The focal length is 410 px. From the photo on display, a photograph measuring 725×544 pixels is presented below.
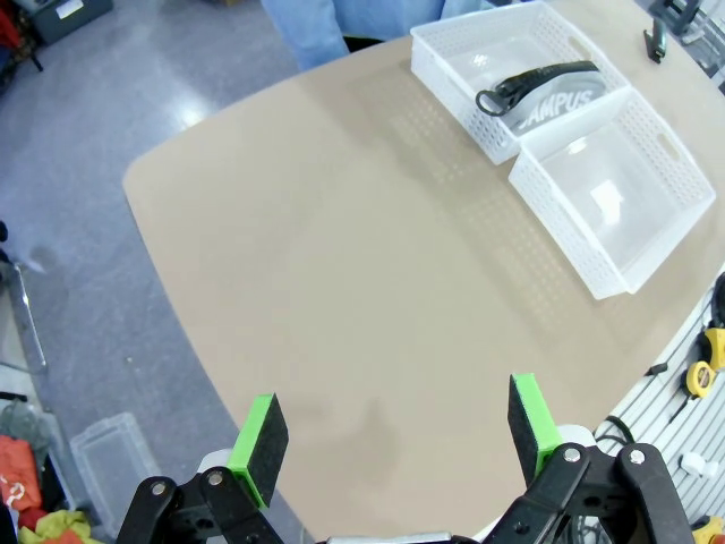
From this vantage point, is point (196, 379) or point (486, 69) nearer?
point (486, 69)

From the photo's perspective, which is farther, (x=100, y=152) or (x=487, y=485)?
(x=100, y=152)

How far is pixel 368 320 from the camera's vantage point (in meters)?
0.43

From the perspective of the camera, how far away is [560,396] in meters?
0.42

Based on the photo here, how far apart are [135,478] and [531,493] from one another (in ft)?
4.73

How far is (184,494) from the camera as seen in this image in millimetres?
93

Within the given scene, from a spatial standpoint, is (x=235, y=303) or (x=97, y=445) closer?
(x=235, y=303)

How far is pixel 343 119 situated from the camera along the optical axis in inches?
20.01

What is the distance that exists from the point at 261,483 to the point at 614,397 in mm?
471

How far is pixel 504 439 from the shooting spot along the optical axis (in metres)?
0.41

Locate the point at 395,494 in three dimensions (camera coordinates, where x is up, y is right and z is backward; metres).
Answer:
(-0.220, 0.032, -0.381)

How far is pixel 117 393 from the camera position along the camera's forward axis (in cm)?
120.3

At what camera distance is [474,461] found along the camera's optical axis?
1.299ft

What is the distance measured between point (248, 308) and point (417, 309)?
182mm

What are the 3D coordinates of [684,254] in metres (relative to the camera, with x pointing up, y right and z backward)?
(0.038, 0.491, -0.496)

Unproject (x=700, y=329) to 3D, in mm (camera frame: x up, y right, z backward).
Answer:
(-98, 655, -607)

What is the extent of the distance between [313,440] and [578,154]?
515 mm

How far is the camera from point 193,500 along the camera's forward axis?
0.298 feet

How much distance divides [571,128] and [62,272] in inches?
66.72

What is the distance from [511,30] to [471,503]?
0.68 meters

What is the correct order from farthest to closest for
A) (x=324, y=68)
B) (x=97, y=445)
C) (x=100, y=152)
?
(x=100, y=152), (x=97, y=445), (x=324, y=68)

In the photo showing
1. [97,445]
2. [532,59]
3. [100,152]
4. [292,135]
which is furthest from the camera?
[100,152]

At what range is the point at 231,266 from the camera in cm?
44.0
